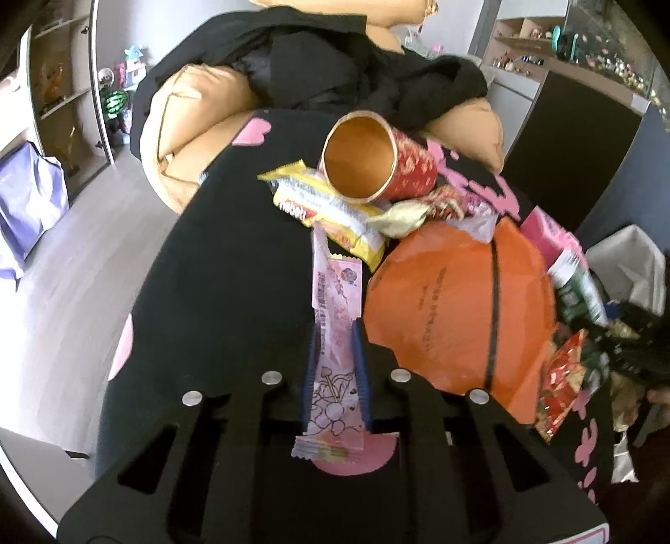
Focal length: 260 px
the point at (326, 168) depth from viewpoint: 19.6 cm
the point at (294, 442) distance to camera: 10.3 cm
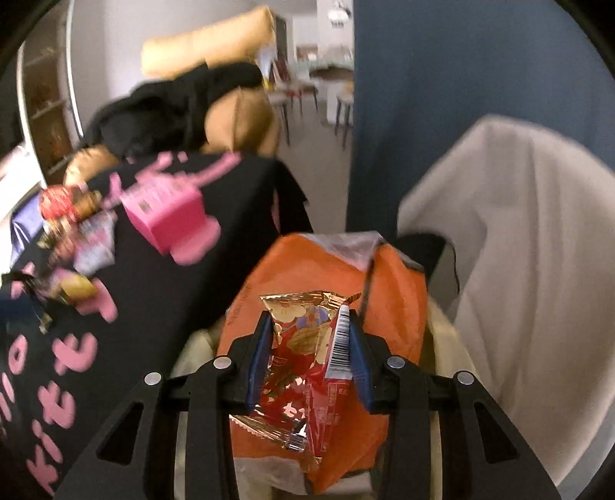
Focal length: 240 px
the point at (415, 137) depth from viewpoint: 24.7 cm
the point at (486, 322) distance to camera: 13.6 cm
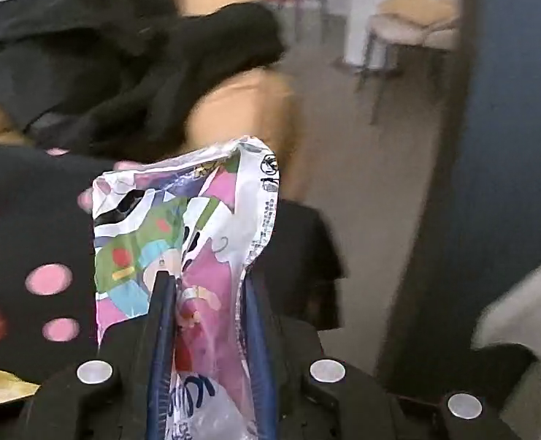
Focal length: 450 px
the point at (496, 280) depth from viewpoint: 42.5 cm
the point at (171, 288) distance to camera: 10.8 cm
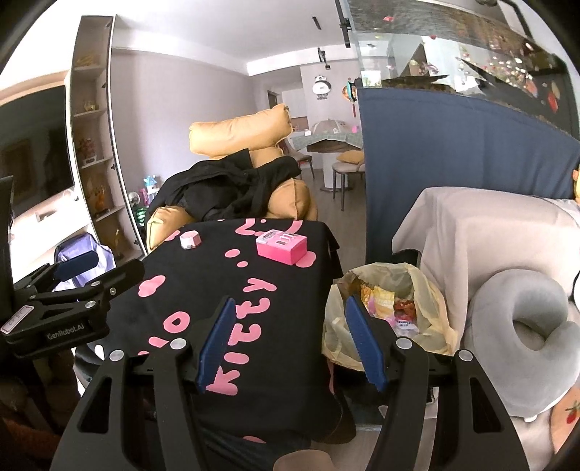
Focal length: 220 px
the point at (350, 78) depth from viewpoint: 340.2 cm
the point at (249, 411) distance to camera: 22.3 cm
